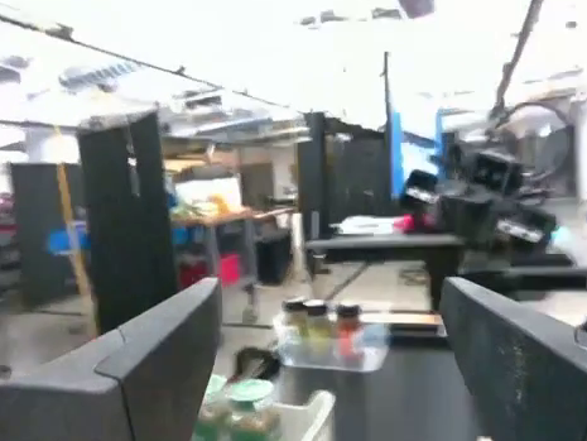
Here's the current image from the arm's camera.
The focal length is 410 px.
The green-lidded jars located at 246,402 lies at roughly 413mm from the camera.
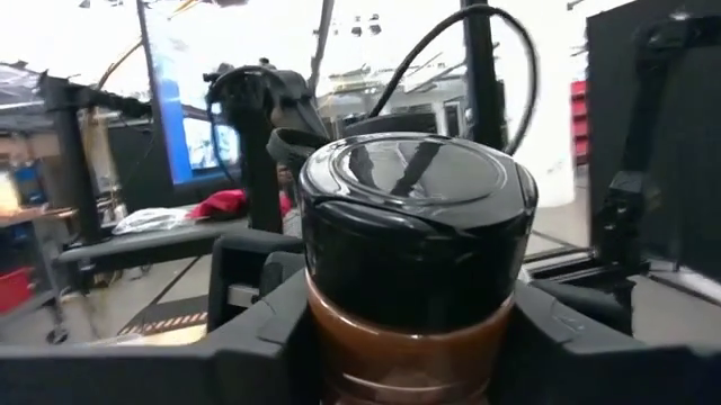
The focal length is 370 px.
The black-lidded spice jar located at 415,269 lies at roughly 64mm from the camera.
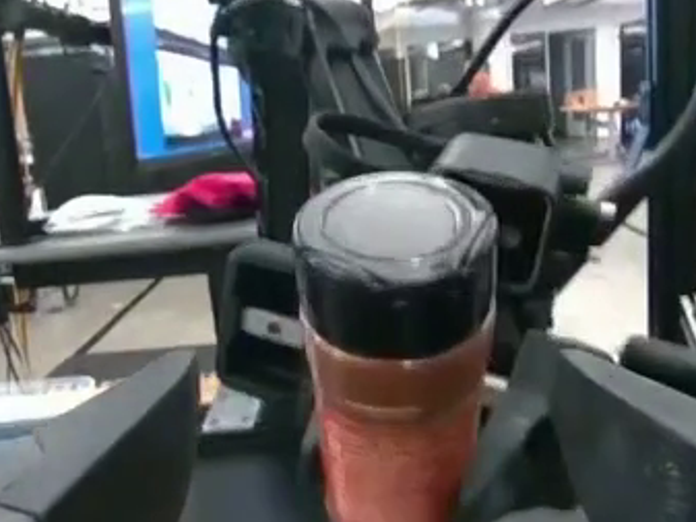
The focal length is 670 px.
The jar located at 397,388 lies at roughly 144mm from the camera.
